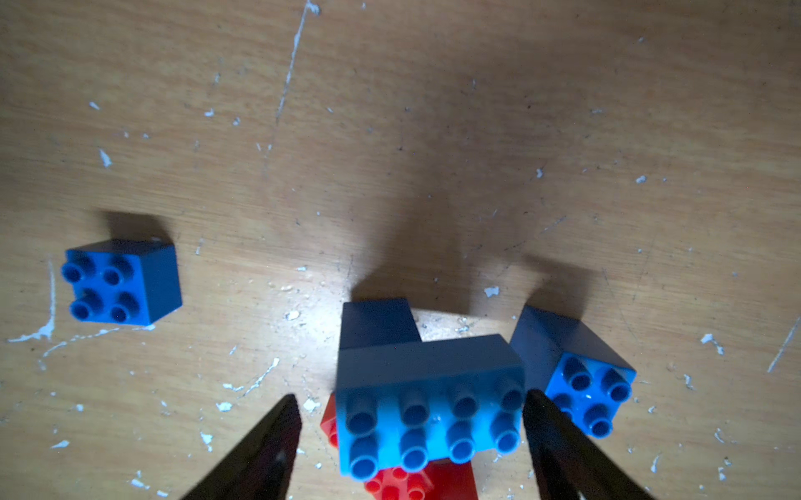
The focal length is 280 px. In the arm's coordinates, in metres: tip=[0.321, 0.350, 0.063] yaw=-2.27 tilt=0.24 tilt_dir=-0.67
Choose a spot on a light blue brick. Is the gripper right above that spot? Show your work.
Light blue brick: pixel (429, 416)
Going straight down, the gripper lands at: (407, 407)
Error right in the image ≈ 0.006 m
Error up in the image ≈ 0.013 m (as if seen from straight overhead; perspective puts the point's pixel below the landing spot)
Image right, in the arm's axes = (cos(yaw), sin(yaw)) = (cos(-2.27), sin(-2.27)) = (-0.644, -0.765)
Image up, in the arm's axes = (-sin(yaw), cos(yaw)) = (0.765, -0.644)
Move = error right · image right + error up · image up = 0.006 · (-0.644, -0.765) + 0.013 · (0.765, -0.644) = (0.006, -0.013) m
Target = tip + move = (0.321, 0.350) + (0.006, -0.013) = (0.327, 0.337) m
Length of the move = √(0.006² + (-0.013)²) = 0.014 m
Lined up (within 0.02 m)? 0.014 < 0.02, so yes
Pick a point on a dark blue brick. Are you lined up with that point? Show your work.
Dark blue brick: pixel (374, 322)
Going straight down, the gripper lands at: (407, 407)
Error right in the image ≈ -0.014 m
Error up in the image ≈ 0.015 m
Image right, in the arm's axes = (cos(yaw), sin(yaw)) = (cos(-2.27), sin(-2.27)) = (-0.644, -0.765)
Image up, in the arm's axes = (-sin(yaw), cos(yaw)) = (0.765, -0.644)
Move = error right · image right + error up · image up = -0.014 · (-0.644, -0.765) + 0.015 · (0.765, -0.644) = (0.020, 0.001) m
Target = tip + move = (0.321, 0.350) + (0.020, 0.001) = (0.341, 0.351) m
Length of the move = √(0.020² + 0.001²) = 0.02002 m
Lined up (within 0.02 m)? 0.02002 ≥ 0.02, so no
